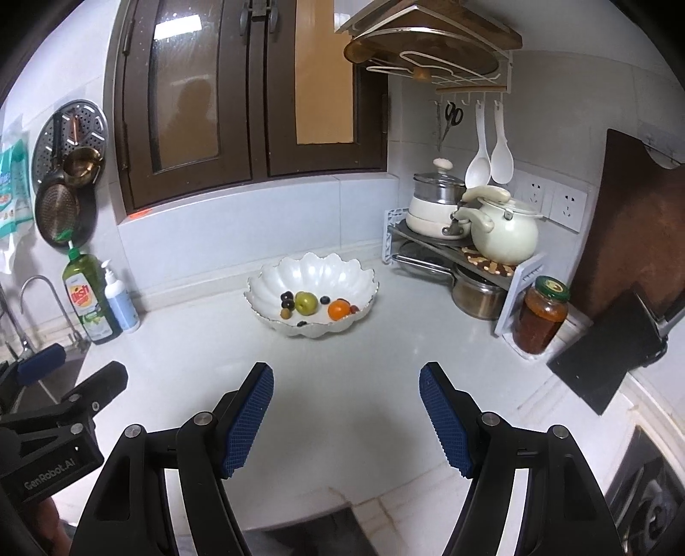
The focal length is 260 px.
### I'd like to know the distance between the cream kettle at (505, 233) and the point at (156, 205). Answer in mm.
813 millimetres.

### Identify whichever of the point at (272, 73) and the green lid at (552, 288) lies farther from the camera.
The point at (272, 73).

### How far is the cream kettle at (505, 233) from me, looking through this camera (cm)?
44.2 centimetres.

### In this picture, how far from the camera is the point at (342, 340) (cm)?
50.4 centimetres.

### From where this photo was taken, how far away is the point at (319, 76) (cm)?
53.5 centimetres.

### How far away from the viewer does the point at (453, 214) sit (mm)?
555 millimetres.

